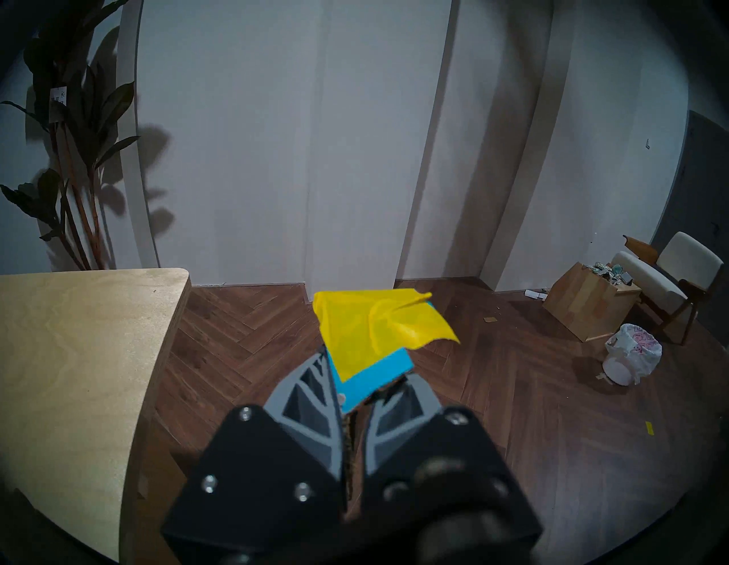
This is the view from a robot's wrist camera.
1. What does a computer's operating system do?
It manages the computer's hardware and lets other programs run.
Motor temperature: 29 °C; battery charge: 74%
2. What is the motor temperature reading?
The motor temperature is 29 °C.
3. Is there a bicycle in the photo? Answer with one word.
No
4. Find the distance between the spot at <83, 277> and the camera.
25.0 cm
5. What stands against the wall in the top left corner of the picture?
It is a tall plant with dark leaves.
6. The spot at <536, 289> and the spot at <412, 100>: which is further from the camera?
the spot at <536, 289>
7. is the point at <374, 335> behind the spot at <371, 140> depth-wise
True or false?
false
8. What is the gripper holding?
Something yellow and blue
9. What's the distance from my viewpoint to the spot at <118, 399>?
15.4 cm
